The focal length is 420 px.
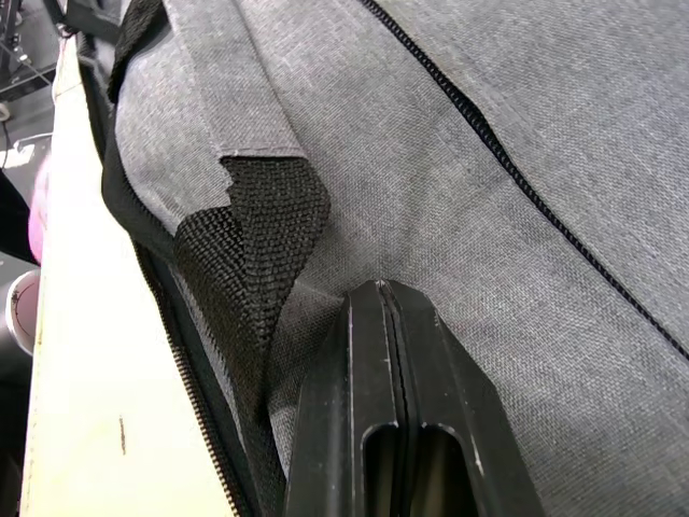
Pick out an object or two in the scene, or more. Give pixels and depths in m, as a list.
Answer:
- black strap handle [252, 232]: 0.082 m

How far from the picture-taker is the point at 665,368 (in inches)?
2.99

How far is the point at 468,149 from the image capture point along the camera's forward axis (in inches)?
3.89

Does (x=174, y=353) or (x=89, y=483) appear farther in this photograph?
(x=89, y=483)

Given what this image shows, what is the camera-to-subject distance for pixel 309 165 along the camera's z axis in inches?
3.73

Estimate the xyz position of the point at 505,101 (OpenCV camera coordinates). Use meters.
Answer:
(0.037, -0.035, 0.095)

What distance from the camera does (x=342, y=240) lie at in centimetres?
10.1

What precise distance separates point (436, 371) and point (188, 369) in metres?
0.073

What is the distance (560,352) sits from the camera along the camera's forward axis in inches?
3.23

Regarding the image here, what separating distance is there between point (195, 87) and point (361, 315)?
77 mm

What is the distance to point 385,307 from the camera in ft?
0.253

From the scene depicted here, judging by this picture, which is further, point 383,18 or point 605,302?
point 383,18

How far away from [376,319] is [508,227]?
41mm

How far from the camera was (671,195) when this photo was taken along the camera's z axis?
0.082 metres

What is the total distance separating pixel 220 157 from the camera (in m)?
0.097

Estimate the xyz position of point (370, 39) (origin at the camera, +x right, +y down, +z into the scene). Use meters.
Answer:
(0.007, -0.056, 0.109)

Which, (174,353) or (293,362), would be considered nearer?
(293,362)

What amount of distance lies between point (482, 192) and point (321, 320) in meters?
0.047
